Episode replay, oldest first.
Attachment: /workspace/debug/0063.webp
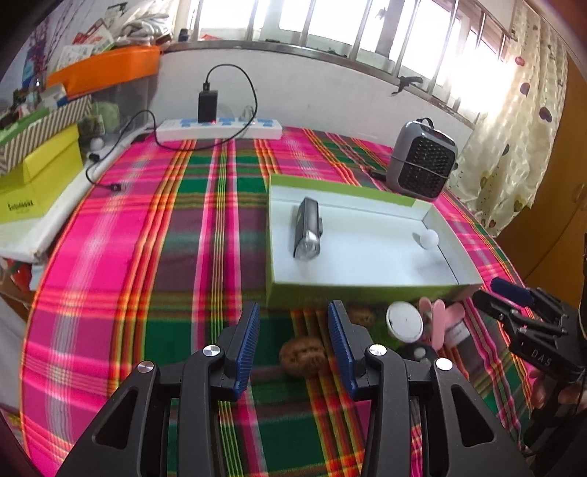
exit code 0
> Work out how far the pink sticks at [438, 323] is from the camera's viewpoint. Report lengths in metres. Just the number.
0.151
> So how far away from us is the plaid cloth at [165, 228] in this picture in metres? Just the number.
0.203
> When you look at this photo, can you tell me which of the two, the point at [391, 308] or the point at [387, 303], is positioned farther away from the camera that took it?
point at [387, 303]
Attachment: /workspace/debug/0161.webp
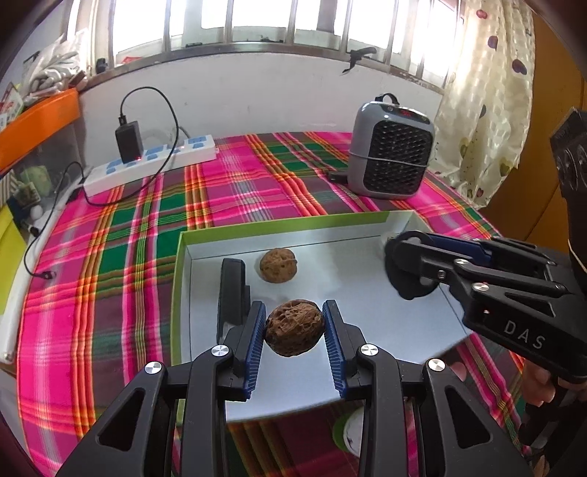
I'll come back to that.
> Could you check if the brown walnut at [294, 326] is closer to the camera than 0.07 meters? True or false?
False.
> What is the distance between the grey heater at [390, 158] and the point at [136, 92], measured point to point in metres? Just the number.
0.521
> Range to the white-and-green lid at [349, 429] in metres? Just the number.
0.090
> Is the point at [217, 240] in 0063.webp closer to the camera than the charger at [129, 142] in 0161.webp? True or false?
True.
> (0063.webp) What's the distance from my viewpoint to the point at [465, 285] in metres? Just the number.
0.180
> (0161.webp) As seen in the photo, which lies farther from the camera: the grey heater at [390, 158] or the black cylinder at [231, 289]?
grey heater
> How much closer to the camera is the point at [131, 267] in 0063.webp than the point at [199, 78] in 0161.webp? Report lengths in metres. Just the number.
0.187
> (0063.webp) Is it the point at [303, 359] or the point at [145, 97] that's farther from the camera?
point at [145, 97]
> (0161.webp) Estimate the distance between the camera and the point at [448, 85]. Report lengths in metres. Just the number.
0.464
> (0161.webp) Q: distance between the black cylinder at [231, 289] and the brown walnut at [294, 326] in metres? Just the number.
0.068
